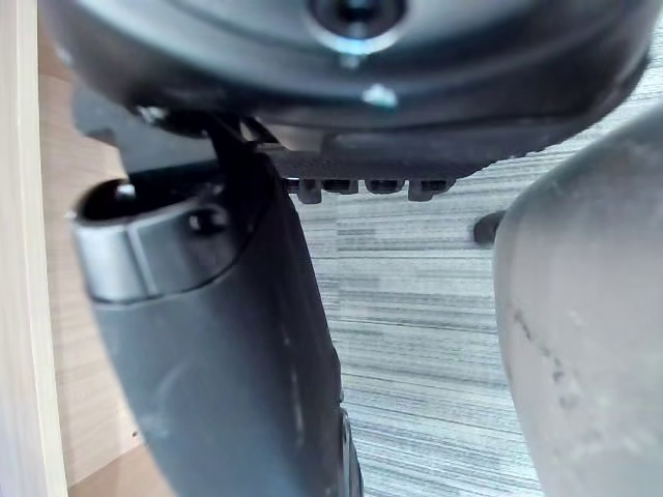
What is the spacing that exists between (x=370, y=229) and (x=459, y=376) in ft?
1.082

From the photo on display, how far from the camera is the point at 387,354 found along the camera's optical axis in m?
0.641

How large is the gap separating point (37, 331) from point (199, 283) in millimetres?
378

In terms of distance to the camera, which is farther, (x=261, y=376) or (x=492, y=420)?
(x=492, y=420)

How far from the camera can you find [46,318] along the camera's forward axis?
0.306 meters

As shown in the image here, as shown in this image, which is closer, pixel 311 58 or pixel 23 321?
pixel 311 58

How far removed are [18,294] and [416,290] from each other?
0.560 meters

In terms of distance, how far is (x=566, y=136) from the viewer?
60mm

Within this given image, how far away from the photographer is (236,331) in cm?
5.5

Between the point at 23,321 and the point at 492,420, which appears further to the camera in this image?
the point at 492,420

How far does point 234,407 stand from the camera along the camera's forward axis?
64 mm

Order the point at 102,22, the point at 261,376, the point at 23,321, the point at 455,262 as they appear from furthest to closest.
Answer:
1. the point at 455,262
2. the point at 23,321
3. the point at 261,376
4. the point at 102,22

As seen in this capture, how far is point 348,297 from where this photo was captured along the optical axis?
2.190ft

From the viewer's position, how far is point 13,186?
11.34 inches

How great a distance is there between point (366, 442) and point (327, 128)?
74.9cm

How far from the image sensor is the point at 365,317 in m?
0.655

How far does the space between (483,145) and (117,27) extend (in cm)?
6.3

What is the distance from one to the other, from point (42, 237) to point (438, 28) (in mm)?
398

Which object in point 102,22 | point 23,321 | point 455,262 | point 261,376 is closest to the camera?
point 102,22

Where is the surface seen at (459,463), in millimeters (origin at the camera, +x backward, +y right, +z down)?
(-597, 233, 401)

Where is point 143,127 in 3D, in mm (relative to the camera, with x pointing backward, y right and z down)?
(-48, -30, -20)

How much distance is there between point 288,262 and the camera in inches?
2.62

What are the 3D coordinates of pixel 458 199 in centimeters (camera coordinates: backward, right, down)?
(-56.1, 21.7, -9.9)
